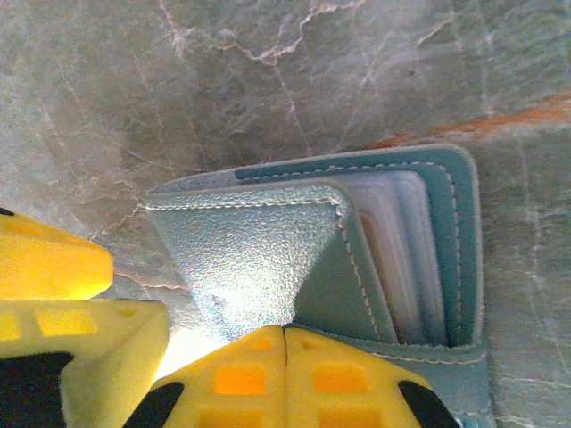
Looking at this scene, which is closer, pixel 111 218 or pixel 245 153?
pixel 245 153

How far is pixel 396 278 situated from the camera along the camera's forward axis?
0.239 feet

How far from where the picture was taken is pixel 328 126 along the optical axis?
3.10 inches

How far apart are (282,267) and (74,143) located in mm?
96

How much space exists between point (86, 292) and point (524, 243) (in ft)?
0.438

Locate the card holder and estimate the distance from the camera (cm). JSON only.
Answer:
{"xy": [259, 259], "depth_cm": 8.3}

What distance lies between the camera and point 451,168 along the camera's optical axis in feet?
0.213

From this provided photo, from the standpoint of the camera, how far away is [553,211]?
0.217 feet

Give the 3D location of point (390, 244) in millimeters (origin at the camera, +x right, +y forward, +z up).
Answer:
(20, 70, -7)

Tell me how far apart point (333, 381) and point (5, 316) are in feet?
0.210

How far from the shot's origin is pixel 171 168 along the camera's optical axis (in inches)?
4.27

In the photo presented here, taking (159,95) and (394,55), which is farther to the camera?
(159,95)

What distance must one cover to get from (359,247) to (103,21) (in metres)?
0.090

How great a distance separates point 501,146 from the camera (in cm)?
6.5

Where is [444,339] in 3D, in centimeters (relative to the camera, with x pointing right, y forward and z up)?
(3.5, 7.7, -2.9)

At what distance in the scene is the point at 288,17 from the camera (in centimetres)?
7.1

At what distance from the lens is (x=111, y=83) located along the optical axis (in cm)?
10.3

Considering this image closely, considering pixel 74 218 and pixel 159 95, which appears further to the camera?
pixel 74 218
